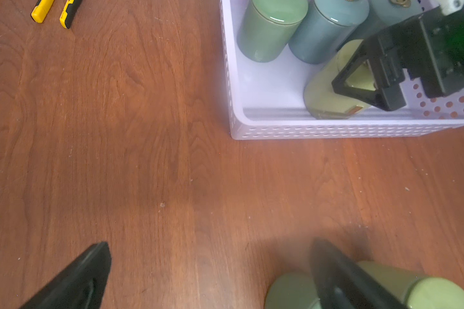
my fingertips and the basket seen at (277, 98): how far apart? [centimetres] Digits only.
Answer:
27.8
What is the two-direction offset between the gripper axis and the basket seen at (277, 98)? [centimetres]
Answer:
right 10.3; down 3.0
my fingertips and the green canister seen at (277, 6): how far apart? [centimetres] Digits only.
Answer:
27.9
